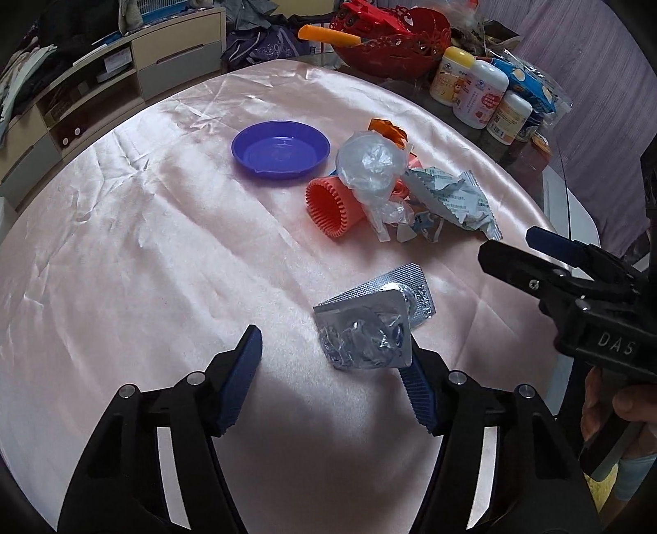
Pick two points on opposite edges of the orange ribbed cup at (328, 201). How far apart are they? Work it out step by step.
Real size ~ 3.8 cm
Edge pixels: (313, 179), (349, 230)
Apparent size = sqrt((349 - 313)**2 + (230 - 179)**2) = 62 px
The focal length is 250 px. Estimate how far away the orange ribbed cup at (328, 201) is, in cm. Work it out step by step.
Depth = focal length * real size / apparent size = 250 * 3.8 / 62 = 15.3 cm
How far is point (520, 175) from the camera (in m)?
0.270
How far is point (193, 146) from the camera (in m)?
0.189
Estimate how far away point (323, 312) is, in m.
0.123
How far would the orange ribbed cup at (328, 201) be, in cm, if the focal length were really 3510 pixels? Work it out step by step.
Depth = focal length * real size / apparent size = 3510 * 3.8 / 62 = 215.1 cm
